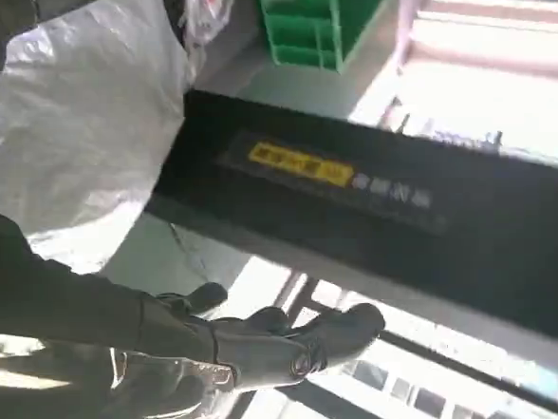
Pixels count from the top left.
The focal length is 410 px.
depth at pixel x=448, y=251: 29.9 cm
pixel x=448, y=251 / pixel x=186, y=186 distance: 22.7 cm
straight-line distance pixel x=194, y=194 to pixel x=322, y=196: 11.5 cm
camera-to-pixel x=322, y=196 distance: 34.5 cm
